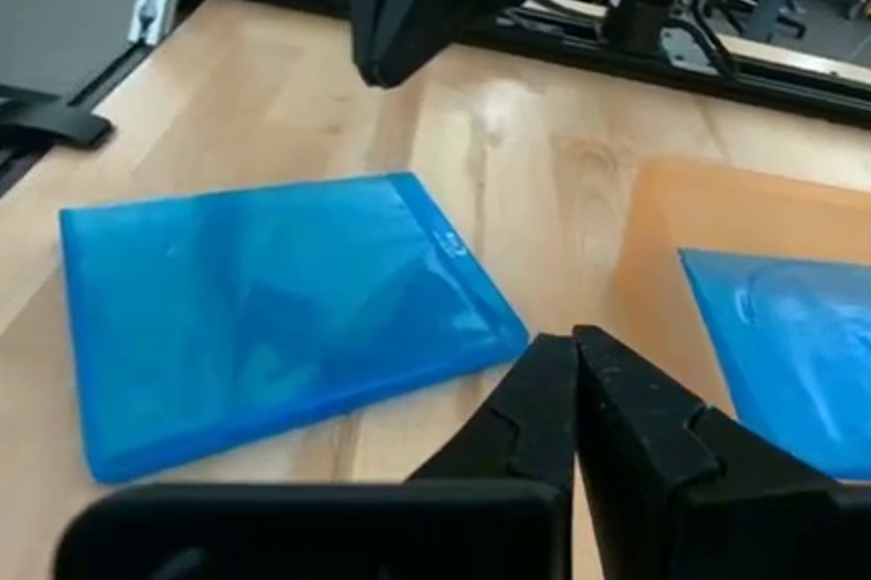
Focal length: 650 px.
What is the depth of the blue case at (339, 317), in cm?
25.9
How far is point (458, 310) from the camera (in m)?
0.297
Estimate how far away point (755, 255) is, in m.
0.357
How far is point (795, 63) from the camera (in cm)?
72.3
